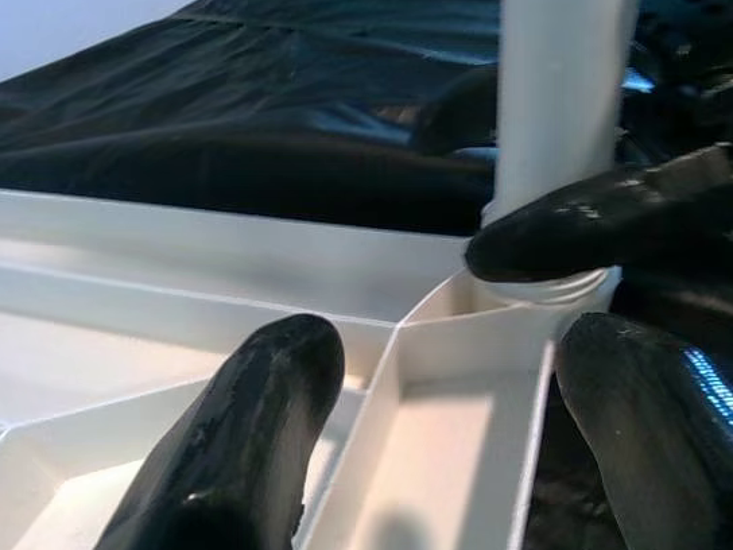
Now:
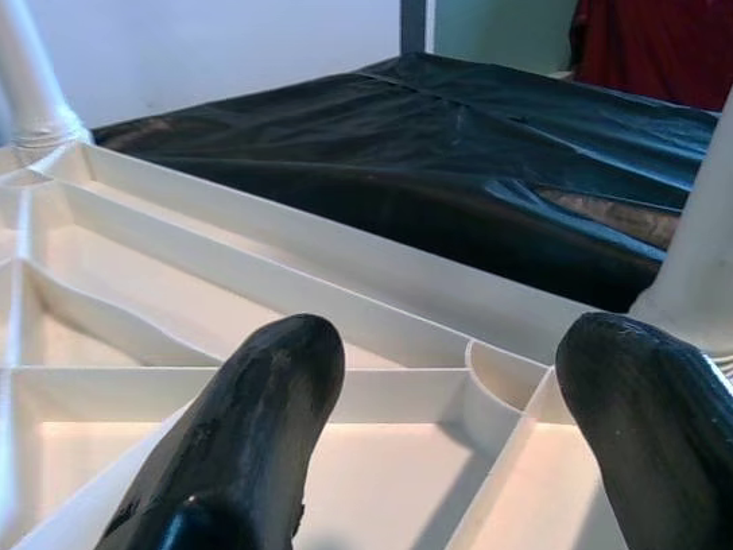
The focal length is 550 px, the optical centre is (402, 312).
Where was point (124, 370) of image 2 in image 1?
out of view
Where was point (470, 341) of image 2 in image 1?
hidden
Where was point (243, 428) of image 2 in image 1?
on the gripper
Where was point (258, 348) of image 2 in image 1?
on the gripper
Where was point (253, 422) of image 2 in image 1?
on the gripper
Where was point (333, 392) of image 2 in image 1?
on the gripper
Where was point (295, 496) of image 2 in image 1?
on the gripper
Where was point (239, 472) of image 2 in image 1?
on the gripper
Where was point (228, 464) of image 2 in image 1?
on the gripper
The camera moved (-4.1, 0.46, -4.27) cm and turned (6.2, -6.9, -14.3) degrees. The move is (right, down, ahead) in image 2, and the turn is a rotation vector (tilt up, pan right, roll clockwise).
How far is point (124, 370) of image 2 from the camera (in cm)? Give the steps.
In image 1: out of view, so can't triangulate
Depth ≈ 20.9 cm
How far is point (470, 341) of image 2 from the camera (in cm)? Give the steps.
In image 1: hidden, so can't triangulate
Depth ≈ 21.2 cm
